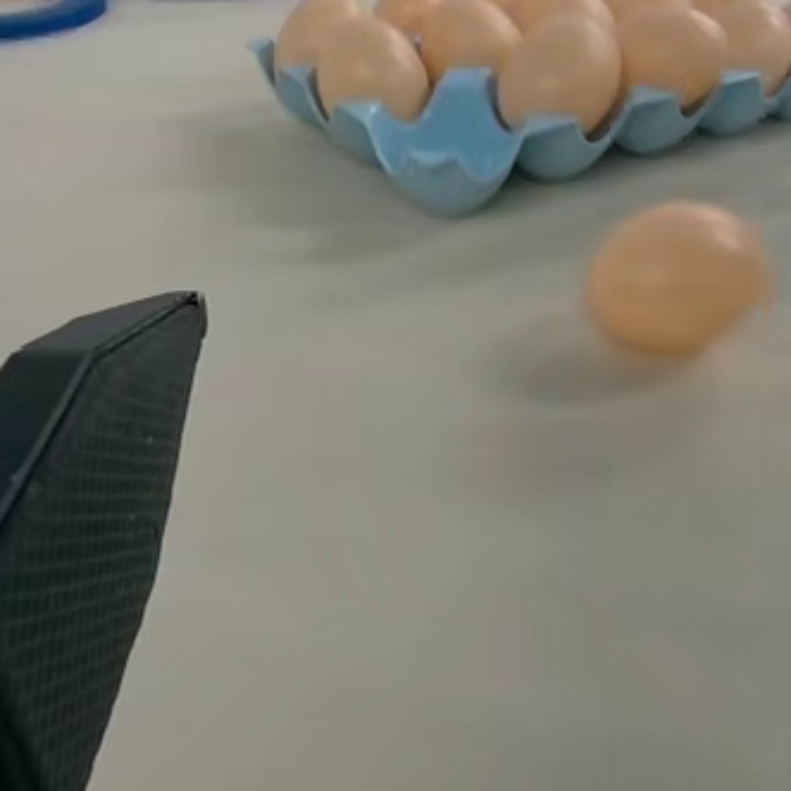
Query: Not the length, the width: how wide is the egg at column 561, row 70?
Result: Around 4.3 cm, I'd say.
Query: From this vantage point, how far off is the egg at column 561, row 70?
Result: 31.7 cm or so.
